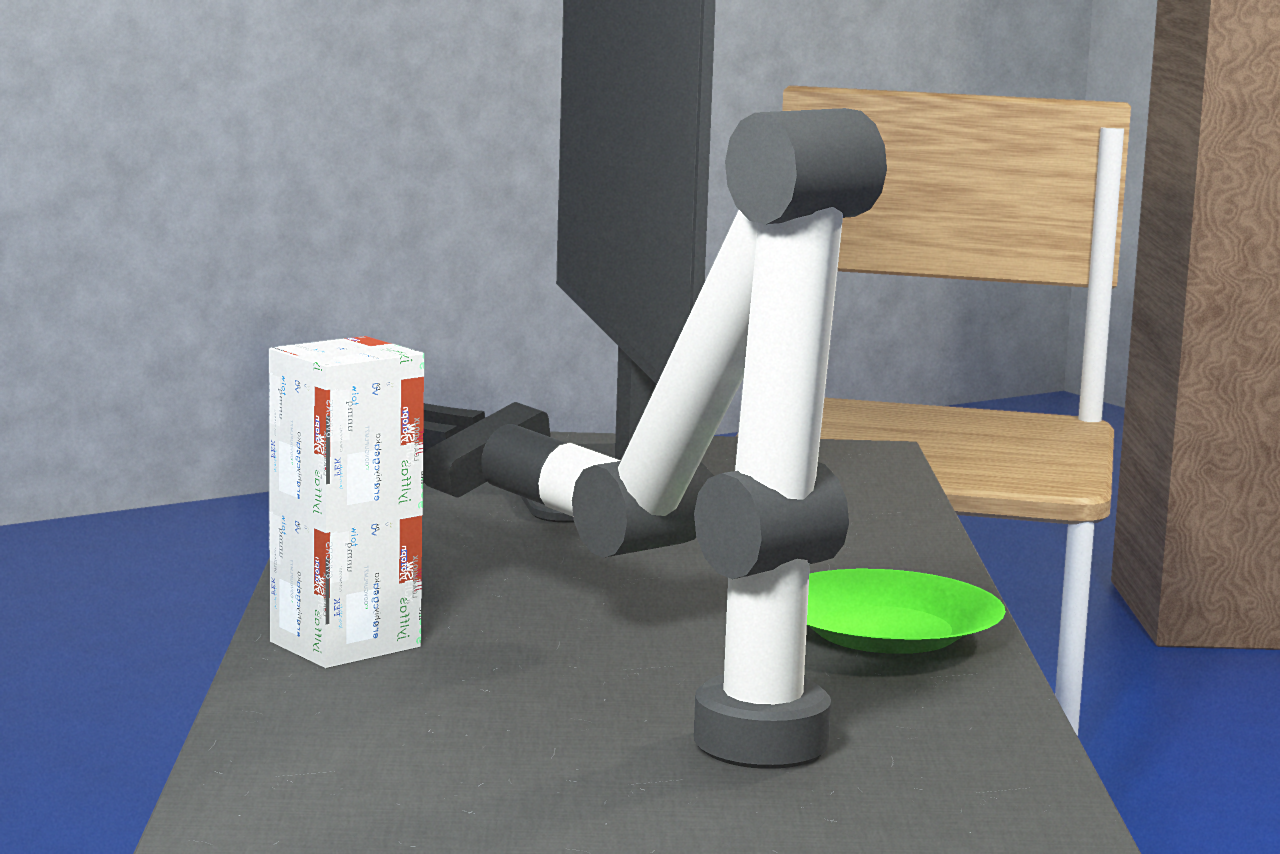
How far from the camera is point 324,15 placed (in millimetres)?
4188

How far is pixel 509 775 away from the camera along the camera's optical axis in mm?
1397

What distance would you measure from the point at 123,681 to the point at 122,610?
320 mm

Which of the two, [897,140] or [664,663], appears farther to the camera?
[897,140]

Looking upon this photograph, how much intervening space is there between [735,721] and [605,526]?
22.7 cm

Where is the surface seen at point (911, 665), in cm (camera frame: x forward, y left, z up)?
(161.0, -17.9, -15.8)

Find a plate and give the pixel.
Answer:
(896, 609)

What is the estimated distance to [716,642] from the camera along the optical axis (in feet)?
5.394

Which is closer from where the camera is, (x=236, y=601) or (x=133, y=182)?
(x=236, y=601)

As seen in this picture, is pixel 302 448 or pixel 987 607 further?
pixel 987 607

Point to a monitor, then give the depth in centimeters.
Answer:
(634, 184), 191.9 centimeters

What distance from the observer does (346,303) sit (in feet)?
14.201

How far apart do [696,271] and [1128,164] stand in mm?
3572

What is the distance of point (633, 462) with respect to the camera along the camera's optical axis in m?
1.567

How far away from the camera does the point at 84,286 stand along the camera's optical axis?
4.048 meters

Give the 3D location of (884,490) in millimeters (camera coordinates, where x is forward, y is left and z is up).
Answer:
(2055, -206, -54)

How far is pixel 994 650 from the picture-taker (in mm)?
1647

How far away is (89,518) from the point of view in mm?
4113

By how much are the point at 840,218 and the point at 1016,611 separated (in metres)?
2.487
